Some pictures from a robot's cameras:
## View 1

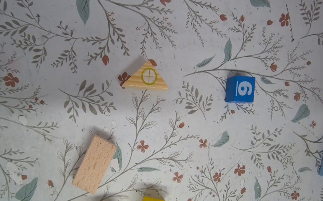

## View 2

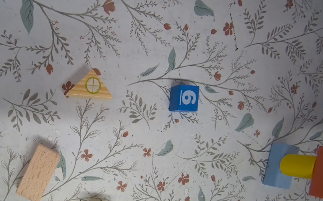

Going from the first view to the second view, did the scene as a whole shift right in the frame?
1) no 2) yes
1
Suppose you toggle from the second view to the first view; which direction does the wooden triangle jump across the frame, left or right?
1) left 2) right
2
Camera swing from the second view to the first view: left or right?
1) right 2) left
2
